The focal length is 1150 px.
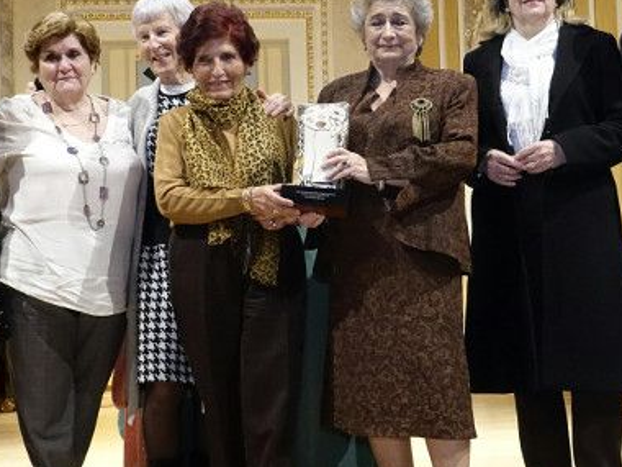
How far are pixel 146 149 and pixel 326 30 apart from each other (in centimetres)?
690

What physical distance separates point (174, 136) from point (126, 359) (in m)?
0.64

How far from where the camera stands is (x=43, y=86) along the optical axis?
3.26 metres

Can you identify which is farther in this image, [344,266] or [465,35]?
[465,35]

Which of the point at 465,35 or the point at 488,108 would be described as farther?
the point at 465,35

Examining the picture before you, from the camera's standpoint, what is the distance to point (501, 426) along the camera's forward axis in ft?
21.5

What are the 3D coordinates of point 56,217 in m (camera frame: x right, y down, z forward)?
(-0.67, -0.04, 3.04)

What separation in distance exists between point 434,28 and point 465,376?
294 inches

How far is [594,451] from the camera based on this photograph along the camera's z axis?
2.90 m

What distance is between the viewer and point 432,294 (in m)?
2.74

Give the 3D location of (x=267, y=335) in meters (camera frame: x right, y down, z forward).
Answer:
(-0.11, 0.25, 2.85)

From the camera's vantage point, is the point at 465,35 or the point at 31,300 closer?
the point at 31,300

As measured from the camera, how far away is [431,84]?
2.83 meters

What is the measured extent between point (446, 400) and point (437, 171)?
54cm

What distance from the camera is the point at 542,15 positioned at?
2.95 meters

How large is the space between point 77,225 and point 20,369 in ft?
1.31

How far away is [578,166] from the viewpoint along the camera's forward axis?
9.30 feet

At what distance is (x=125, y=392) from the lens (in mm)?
3367

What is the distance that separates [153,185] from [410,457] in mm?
1007

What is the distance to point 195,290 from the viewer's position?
2833 millimetres

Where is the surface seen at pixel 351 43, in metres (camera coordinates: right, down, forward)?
(0.35, -1.64, 9.93)
